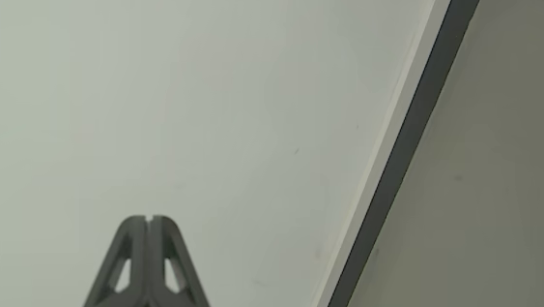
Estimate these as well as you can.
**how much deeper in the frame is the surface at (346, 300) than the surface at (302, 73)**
My estimate is 24.8 cm.

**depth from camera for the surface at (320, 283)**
About 94.0 cm from the camera.

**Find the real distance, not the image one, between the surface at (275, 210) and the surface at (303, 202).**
Somewhere around 4.9 cm.

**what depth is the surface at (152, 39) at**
It's 64.1 cm away.

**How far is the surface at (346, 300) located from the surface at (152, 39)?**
It's about 63.8 cm.

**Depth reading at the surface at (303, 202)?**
The depth is 83.9 cm.

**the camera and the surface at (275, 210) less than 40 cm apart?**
No

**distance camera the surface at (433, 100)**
Looks like 80.8 cm.

